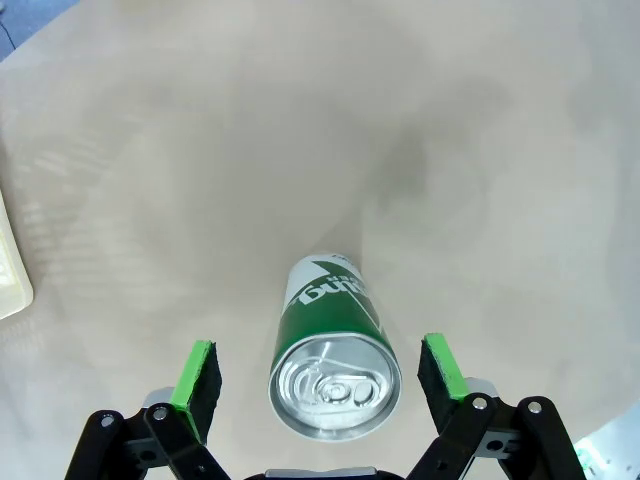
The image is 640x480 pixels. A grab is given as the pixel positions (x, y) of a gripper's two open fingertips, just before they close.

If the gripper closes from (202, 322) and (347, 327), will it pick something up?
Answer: No

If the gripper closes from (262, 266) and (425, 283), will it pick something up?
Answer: No

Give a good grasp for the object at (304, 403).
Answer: [[251, 360], [412, 341]]

